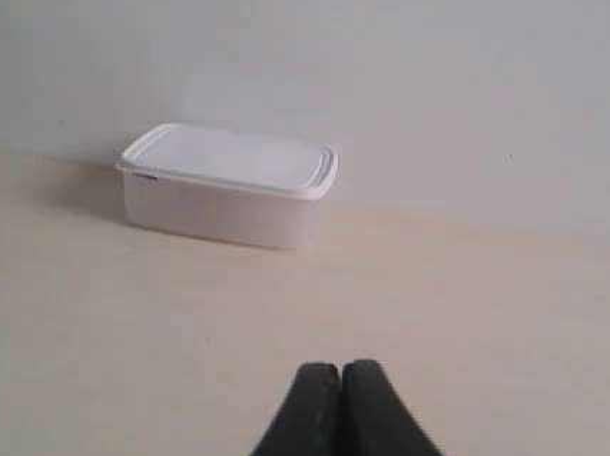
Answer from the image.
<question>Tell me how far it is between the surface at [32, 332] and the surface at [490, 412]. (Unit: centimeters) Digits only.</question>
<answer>31.2</answer>
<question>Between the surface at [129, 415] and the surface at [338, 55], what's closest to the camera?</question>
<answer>surface at [129, 415]</answer>
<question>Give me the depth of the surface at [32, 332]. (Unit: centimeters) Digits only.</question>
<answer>49.3</answer>
